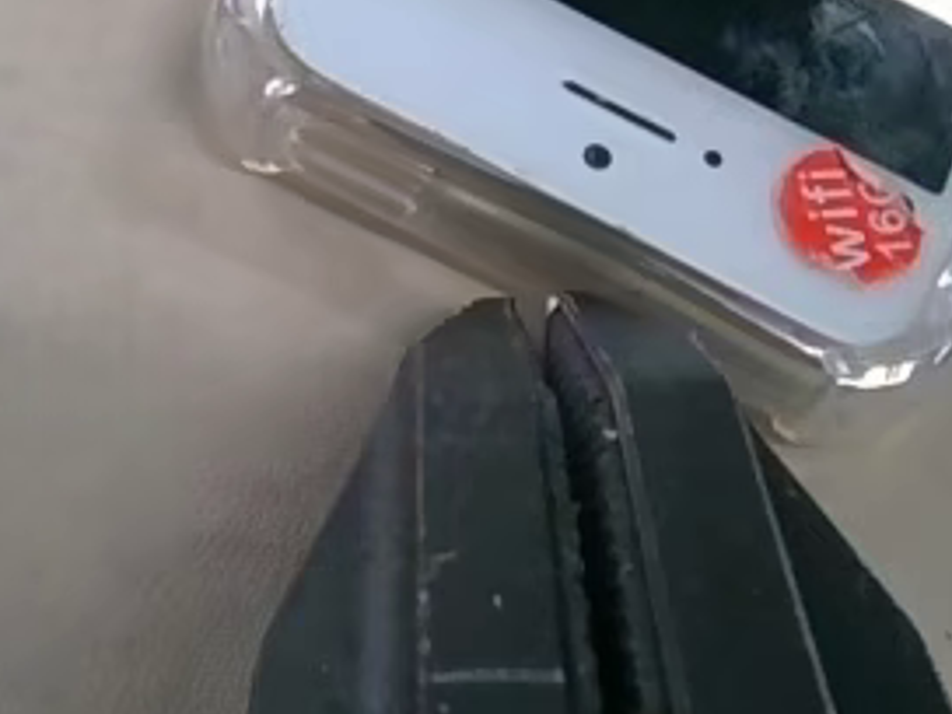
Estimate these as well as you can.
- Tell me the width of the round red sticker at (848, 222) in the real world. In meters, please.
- 0.012 m
